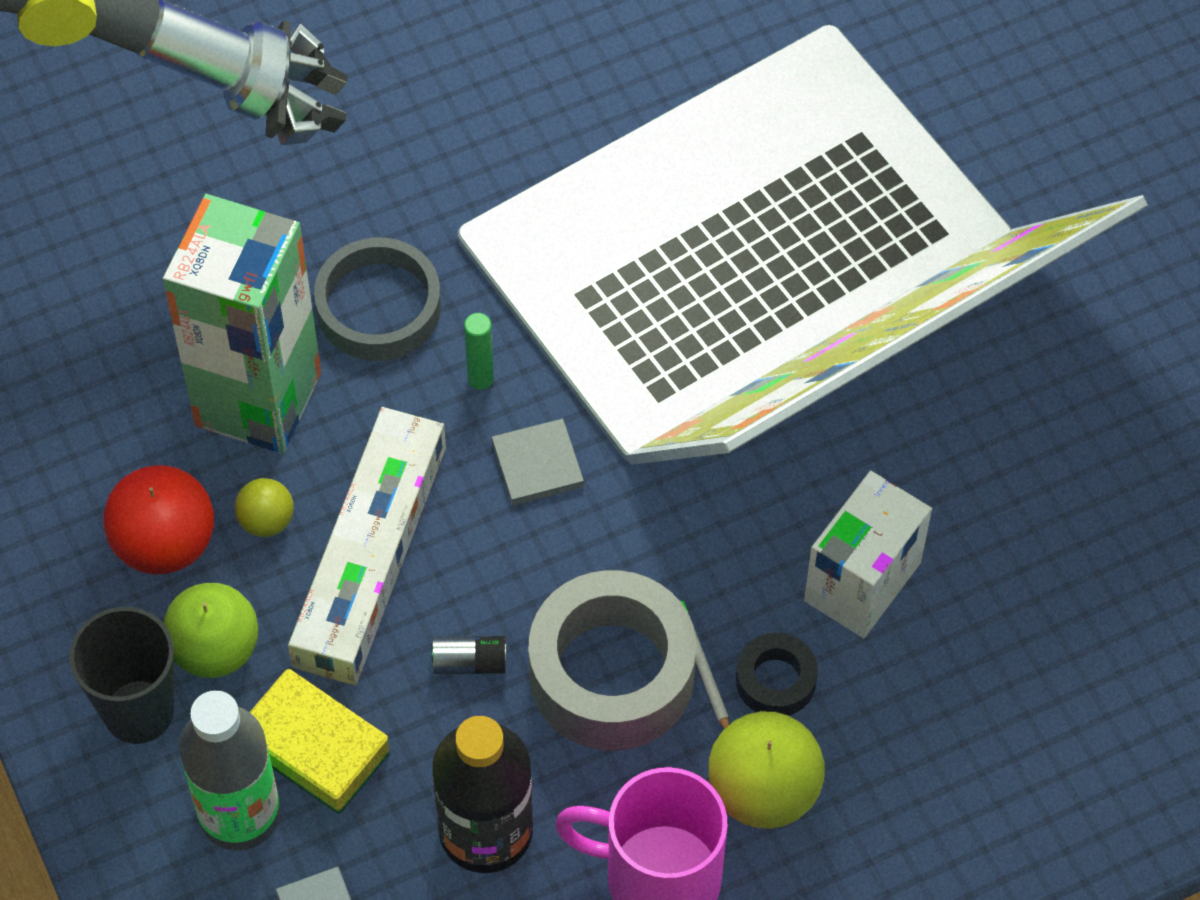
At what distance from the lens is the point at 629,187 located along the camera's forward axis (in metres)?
2.379

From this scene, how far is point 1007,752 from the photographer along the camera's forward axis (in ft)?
7.117

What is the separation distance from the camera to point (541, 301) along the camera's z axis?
91.71 inches

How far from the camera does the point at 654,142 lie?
94.43 inches

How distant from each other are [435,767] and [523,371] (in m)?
0.382

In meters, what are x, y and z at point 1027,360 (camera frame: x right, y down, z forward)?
(0.314, -0.066, 2.321)

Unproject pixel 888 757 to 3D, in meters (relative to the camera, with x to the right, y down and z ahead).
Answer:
(0.198, 0.211, 2.167)

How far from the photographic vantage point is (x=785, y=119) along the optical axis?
240.9 cm

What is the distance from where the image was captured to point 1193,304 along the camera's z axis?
7.694 feet

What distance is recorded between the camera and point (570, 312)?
7.628 ft

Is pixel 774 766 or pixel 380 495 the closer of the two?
pixel 774 766

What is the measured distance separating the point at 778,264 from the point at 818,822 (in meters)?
0.440

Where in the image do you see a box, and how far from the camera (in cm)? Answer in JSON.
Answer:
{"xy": [867, 554], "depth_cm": 214.8}

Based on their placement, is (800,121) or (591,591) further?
(800,121)

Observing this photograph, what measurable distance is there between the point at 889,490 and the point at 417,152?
485 mm

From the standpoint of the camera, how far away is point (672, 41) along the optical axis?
96.82 inches

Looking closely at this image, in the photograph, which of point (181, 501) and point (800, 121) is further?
point (800, 121)

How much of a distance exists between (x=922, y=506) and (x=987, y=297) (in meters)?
0.153
